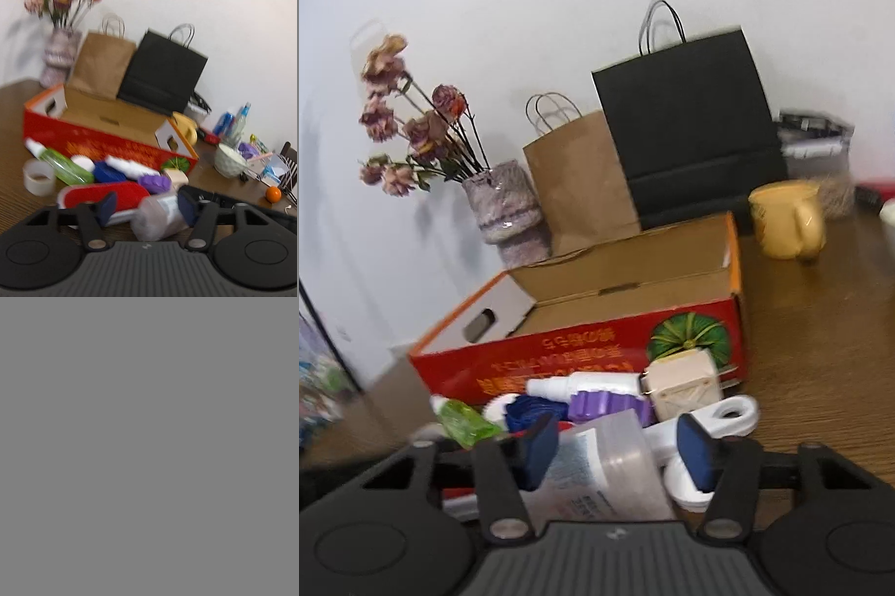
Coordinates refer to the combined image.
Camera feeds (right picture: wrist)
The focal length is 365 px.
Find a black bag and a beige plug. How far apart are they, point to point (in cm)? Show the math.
Black bag: at (691, 125), depth ≈ 47.5 cm
Beige plug: at (683, 380), depth ≈ 22.3 cm
Gap in the image plane ≈ 34.9 cm
Depth gap = 47.5 - 22.3 = 25.2 cm
Distance = √(gap in the image plane² + depth gap²) = √(34.9² + 25.2²) = 43.0 cm
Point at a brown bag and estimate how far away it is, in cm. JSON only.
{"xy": [583, 179], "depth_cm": 61.9}
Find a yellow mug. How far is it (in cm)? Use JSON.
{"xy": [789, 222], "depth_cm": 38.5}
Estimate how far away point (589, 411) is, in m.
0.22
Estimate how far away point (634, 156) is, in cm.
53.2
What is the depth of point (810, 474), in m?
0.07
